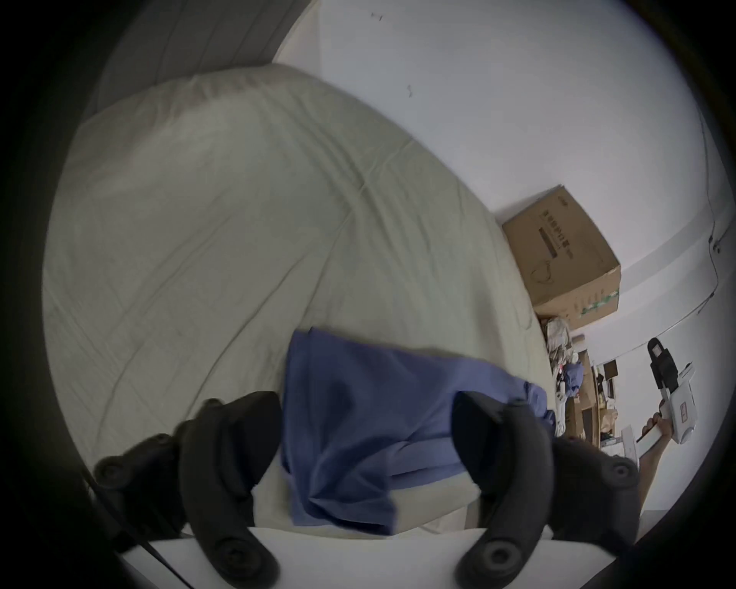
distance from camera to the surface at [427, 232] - 39.7 cm
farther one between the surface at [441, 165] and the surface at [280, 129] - the surface at [441, 165]
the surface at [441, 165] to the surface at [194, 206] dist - 93.5 cm
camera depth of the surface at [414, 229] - 37.0 cm
